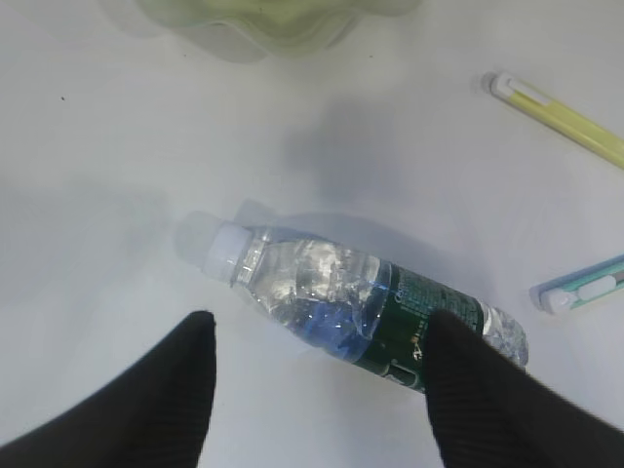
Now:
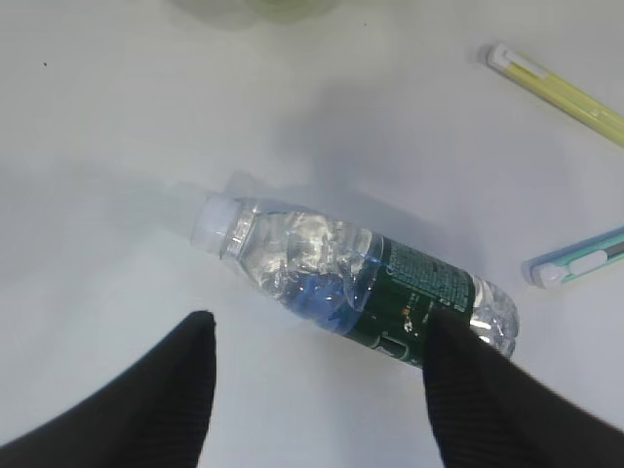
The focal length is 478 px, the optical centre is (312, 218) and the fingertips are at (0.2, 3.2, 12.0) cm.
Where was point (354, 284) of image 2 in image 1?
[363, 312]
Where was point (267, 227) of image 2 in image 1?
[277, 255]
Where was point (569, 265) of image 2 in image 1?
[578, 291]
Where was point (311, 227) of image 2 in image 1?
[320, 255]
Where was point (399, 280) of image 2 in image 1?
[407, 307]
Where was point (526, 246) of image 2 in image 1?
[533, 272]
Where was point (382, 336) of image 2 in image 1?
[392, 364]
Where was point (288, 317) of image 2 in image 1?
[297, 344]
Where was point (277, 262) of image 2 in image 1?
[286, 289]
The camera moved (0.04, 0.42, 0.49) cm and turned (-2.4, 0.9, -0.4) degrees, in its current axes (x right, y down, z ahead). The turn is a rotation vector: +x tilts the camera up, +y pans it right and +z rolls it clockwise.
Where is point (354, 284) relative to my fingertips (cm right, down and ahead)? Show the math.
Match in image 1: (363, 312)
Lens distortion: small
Corrected for the turn = (363, 312) rotated by (2.4, -0.9, 0.4) degrees = (354, 292)
Shift in y = 292 − 284 = 8 px, too small to triangulate
Depth ≈ 24.4 cm
Right of the camera = (x − centre x) × depth / focal length = (354 − 312) × 24.4 / 478 = 2.1 cm
Down from the camera = (y − centre y) × depth / focal length = (284 − 218) × 24.4 / 478 = 3.4 cm
Offset = (right, down, depth) − fingertips = (2.1, 3.4, 24.4) − (0.2, 3.2, 12.0) = (1.9, 0.2, 12.4) cm
Is that point where the fingertips would close? no
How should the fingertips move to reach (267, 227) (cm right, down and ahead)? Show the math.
Match in image 1: (277, 255)
Lens distortion: small
Corrected for the turn = (277, 255) rotated by (2.4, -0.9, 0.4) degrees = (269, 235)
Shift in y = 235 − 227 = 8 px, too small to triangulate
Depth ≈ 25.3 cm
Right of the camera = (x − centre x) × depth / focal length = (267 − 312) × 25.3 / 478 = -2.4 cm
Down from the camera = (y − centre y) × depth / focal length = (227 − 218) × 25.3 / 478 = 0.5 cm
Offset = (right, down, depth) − fingertips = (-2.4, 0.5, 25.3) − (0.2, 3.2, 12.0) = (-2.6, -2.7, 13.3) cm
Is that point where the fingertips would close? no
